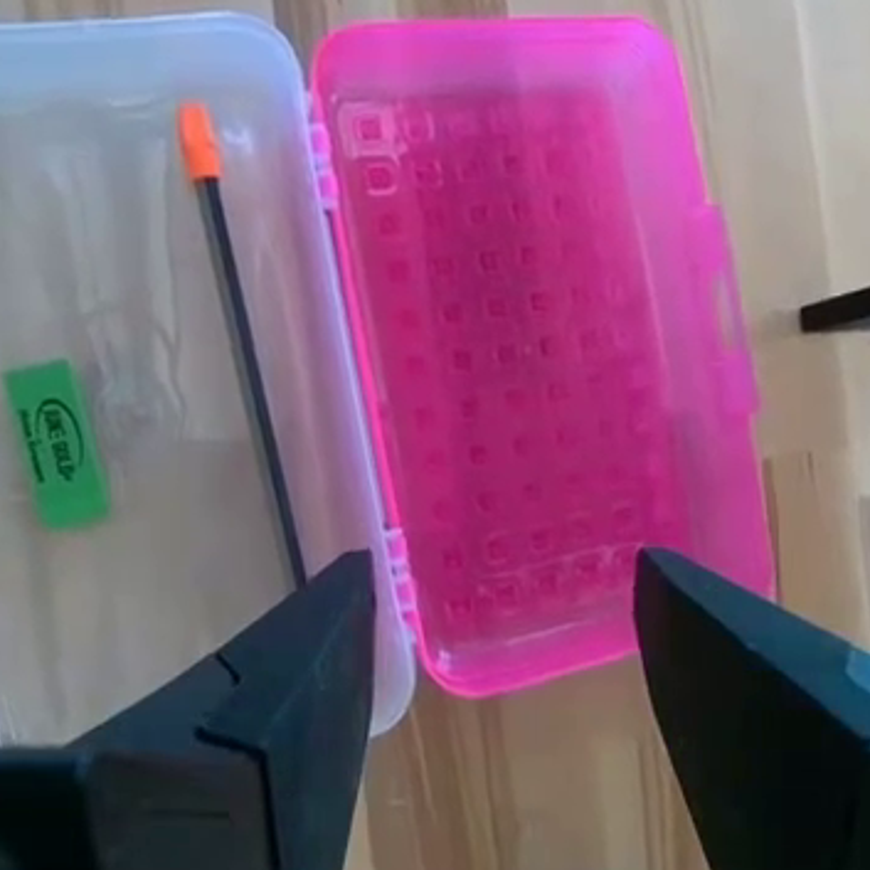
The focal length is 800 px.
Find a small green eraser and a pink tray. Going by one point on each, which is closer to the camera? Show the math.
Small green eraser: at (57, 432), depth: about 24.1 cm
Pink tray: at (543, 296), depth: about 29.7 cm
Depths: 24.1 < 29.7
Answer: small green eraser
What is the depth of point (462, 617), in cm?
28.2
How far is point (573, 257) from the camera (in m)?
0.301
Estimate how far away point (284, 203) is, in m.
0.265
